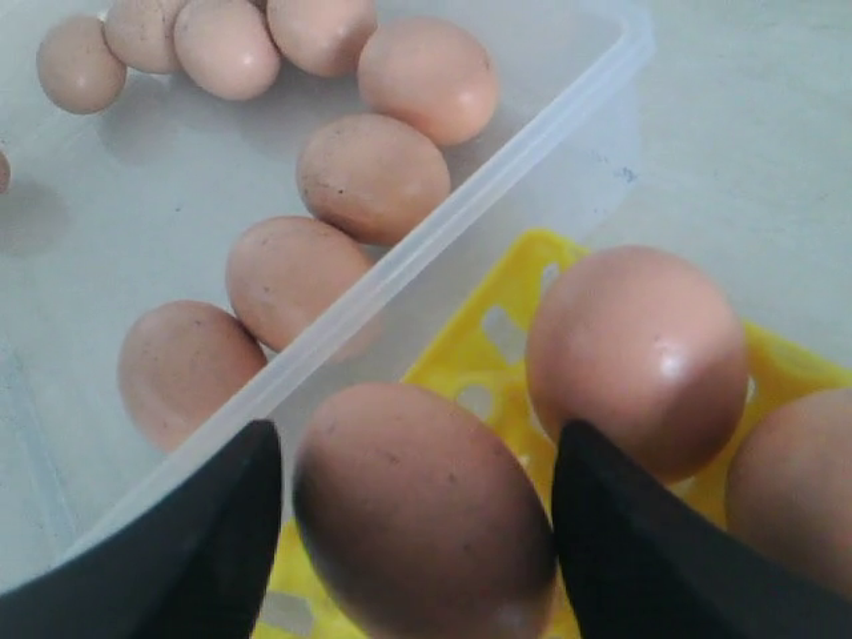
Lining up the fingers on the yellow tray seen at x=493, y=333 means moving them 2.0 cm to the right and 0.1 cm up.
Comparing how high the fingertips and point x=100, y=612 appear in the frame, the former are higher.
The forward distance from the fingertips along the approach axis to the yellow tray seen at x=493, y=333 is 5.7 cm.
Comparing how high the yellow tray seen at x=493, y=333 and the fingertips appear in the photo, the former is higher.
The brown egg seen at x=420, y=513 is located 2.3 cm from the end effector's fingertips.
